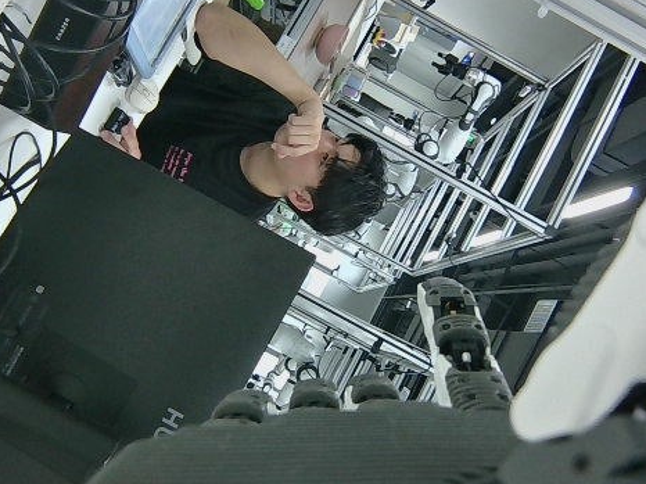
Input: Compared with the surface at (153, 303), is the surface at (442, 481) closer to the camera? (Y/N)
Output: Y
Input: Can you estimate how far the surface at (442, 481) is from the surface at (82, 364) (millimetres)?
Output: 667
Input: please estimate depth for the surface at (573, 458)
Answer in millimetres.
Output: 77
